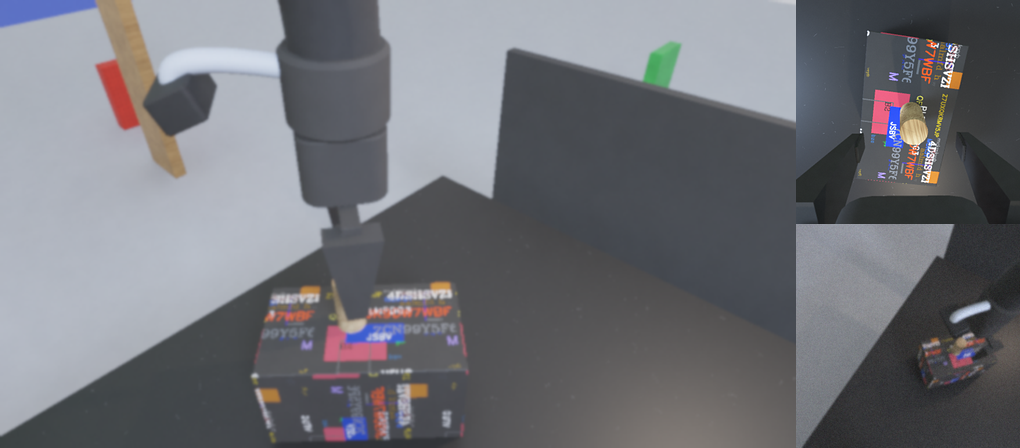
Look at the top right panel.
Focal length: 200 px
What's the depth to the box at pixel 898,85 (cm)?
approximately 21.2 cm
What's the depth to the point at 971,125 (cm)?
approximately 33.7 cm
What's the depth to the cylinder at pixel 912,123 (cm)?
approximately 17.3 cm
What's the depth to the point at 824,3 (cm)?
approximately 27.0 cm
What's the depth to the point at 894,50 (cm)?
approximately 20.0 cm
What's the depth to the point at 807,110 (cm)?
approximately 31.9 cm
